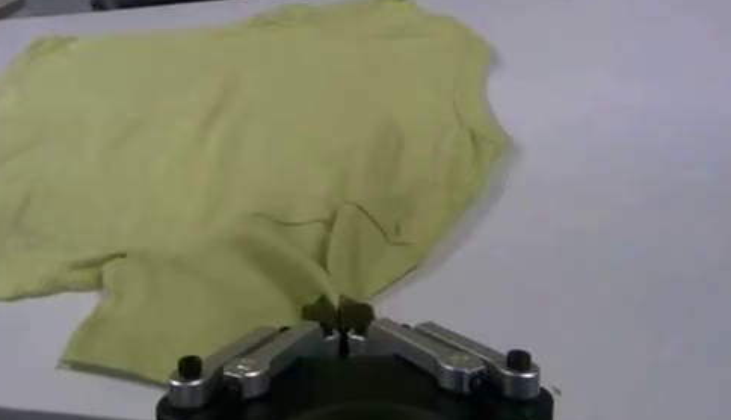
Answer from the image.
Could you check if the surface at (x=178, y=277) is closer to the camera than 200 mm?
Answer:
no
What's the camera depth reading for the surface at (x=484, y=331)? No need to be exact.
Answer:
about 234 mm
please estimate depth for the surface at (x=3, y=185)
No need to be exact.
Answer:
about 352 mm
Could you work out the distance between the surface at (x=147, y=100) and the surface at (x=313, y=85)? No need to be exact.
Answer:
about 156 mm
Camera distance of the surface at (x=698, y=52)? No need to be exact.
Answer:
about 428 mm
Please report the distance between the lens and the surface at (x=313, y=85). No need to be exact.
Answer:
about 432 mm
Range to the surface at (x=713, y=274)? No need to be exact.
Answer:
about 250 mm
